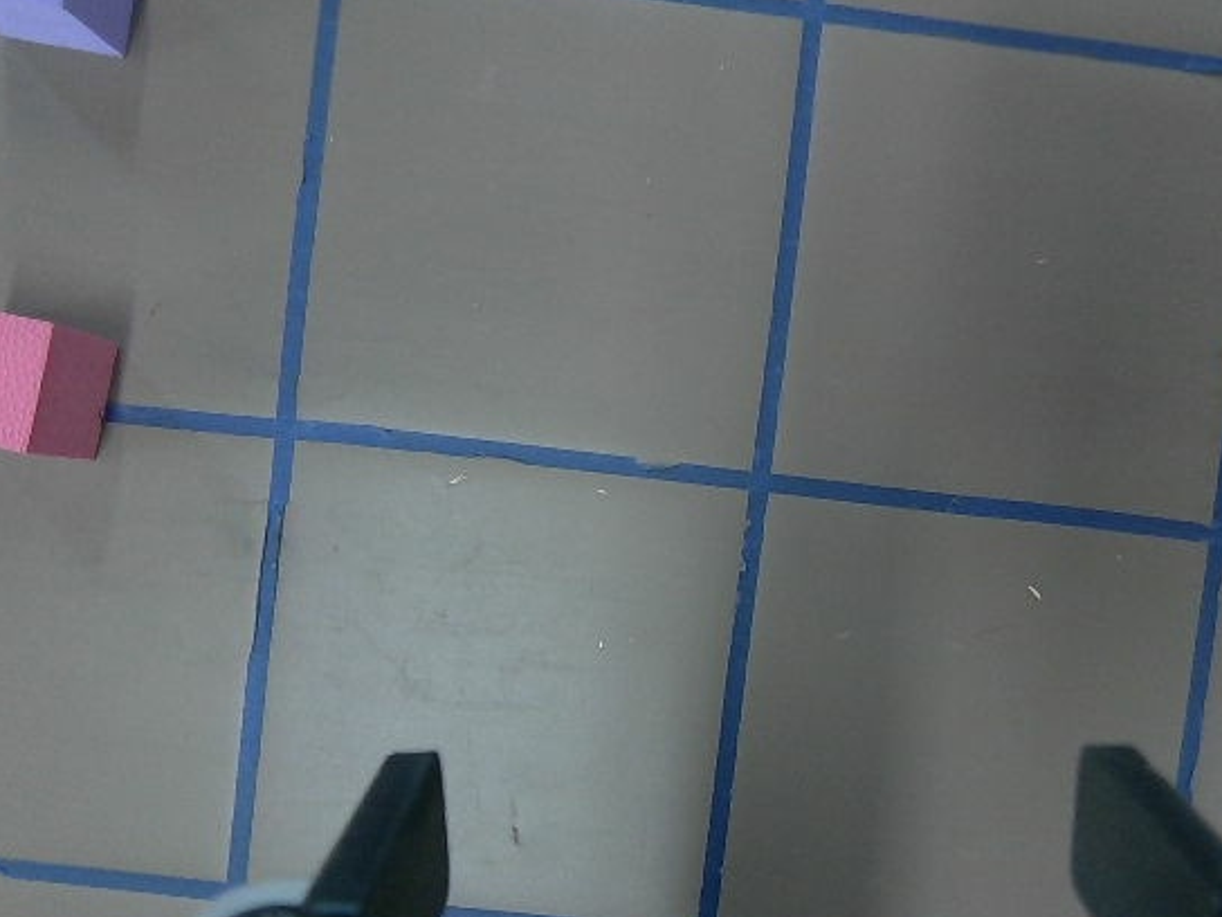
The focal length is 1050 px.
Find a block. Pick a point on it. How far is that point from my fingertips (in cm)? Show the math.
Where the fingertips would meet: at (758, 771), depth: about 15.9 cm
Block: at (28, 383), depth: about 46.2 cm
Ahead = object depth - fingertip depth = 46.2 - 15.9 = 30.3 cm
Right of the fingertips: about -30.0 cm
Down from the fingertips: about -9.7 cm
Distance = sqrt(ahead^2 + right^2 + down^2) = sqrt(30.3^2 + (-30.0)^2 + (-9.7)^2) = 43.7 cm
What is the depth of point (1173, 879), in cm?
11.3
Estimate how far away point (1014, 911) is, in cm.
54.4
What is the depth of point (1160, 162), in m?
0.54
